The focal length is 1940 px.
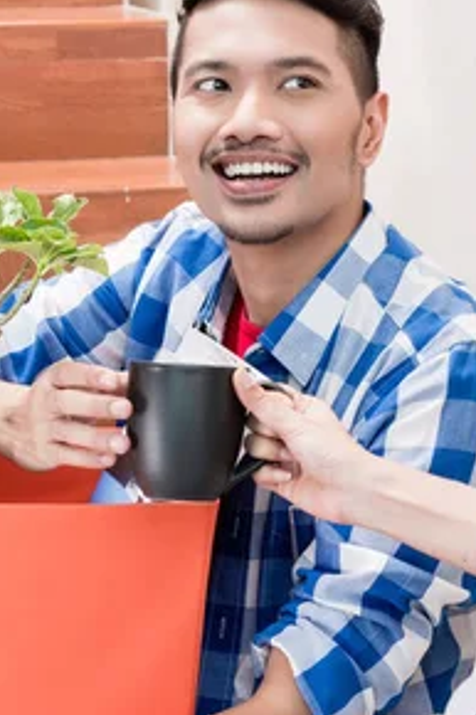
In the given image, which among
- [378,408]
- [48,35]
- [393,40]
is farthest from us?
[48,35]

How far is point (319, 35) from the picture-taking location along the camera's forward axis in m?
1.65

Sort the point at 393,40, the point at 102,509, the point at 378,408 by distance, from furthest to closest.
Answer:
the point at 393,40
the point at 378,408
the point at 102,509

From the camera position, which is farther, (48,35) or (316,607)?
(48,35)

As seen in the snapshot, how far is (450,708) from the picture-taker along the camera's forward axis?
1.13 meters

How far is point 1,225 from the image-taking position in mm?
1376

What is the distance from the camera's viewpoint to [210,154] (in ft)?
5.35

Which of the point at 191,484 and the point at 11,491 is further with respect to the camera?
the point at 11,491

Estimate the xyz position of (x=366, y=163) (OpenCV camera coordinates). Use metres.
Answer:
(0.11, -0.17, 1.69)

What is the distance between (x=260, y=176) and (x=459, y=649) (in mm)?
422

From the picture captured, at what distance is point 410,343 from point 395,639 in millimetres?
246

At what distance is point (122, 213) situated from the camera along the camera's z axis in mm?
2652

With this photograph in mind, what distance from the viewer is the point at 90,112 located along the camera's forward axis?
2.91 m

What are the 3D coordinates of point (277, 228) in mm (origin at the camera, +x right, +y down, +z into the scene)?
(33, -107, 1602)

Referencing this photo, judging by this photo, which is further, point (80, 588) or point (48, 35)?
point (48, 35)

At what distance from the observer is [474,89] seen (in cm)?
179

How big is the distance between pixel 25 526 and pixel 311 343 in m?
0.40

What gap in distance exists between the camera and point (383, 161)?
2.08 metres

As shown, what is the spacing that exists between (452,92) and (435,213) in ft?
0.44

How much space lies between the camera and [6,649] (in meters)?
1.30

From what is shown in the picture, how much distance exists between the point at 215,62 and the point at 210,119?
0.16ft

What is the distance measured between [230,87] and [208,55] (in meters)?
0.03

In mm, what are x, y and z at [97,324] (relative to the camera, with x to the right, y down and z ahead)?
(-130, -31, 1808)
